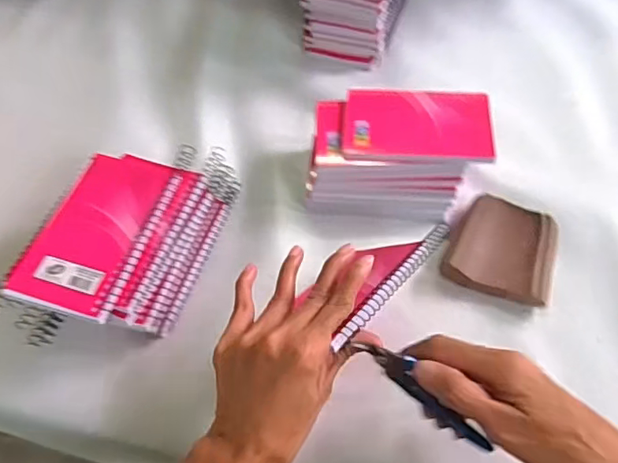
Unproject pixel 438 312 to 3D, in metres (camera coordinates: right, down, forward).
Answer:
(0.109, 0.068, 0.452)

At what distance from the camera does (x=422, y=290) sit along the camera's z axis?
0.466 meters

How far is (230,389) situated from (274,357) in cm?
4.1

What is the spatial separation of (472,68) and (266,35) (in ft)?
0.814

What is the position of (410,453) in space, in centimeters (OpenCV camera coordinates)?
(7.5, 16.4, 39.6)

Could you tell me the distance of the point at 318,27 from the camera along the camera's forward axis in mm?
607

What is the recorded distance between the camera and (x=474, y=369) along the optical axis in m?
0.318

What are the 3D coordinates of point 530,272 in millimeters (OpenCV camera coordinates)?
(184, 34, 448)

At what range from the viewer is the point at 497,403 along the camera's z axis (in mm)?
302

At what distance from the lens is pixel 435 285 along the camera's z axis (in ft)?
1.544

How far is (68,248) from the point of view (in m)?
0.414

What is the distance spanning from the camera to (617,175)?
1.694 feet

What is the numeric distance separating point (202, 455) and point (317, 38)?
0.466 metres

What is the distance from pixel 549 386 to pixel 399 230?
222 millimetres

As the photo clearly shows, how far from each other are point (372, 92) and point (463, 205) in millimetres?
135

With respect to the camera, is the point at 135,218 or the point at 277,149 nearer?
the point at 135,218

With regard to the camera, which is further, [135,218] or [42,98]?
[42,98]

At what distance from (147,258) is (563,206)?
37.2 centimetres

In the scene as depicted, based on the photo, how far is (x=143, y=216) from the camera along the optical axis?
1.387 ft

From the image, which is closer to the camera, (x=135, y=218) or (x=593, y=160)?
(x=135, y=218)

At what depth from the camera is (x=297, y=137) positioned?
570mm

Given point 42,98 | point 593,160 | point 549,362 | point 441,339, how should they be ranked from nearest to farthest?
point 441,339, point 549,362, point 593,160, point 42,98

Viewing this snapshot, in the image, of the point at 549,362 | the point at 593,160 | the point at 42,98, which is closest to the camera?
the point at 549,362
